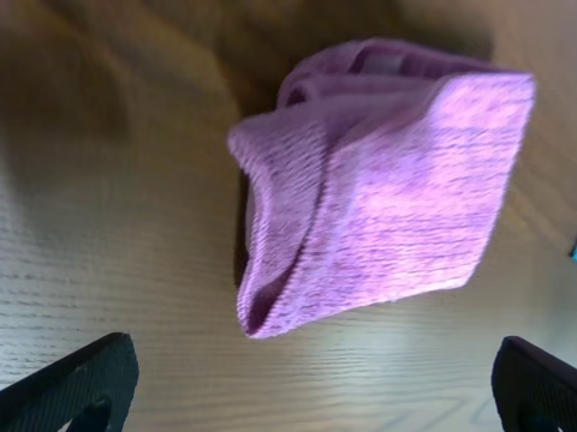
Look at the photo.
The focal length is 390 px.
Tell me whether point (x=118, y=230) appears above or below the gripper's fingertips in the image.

Above

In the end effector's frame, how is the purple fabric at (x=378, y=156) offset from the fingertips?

Right by 2.5 centimeters, up by 3.0 centimeters, forward by 6.4 centimeters

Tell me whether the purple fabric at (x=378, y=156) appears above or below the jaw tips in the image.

Above

